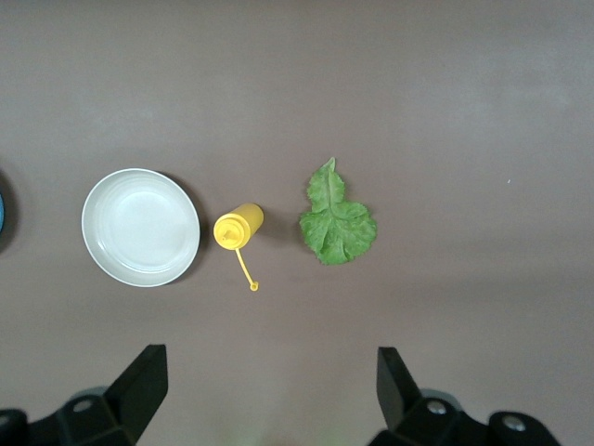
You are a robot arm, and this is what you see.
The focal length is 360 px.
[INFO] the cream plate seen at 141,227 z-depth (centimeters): 60.3
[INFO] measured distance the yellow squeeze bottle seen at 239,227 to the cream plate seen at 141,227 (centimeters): 24.8
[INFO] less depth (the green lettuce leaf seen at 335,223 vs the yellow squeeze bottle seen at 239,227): yellow squeeze bottle
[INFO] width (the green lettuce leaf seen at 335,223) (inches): 3.8
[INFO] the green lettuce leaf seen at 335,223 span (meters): 0.144
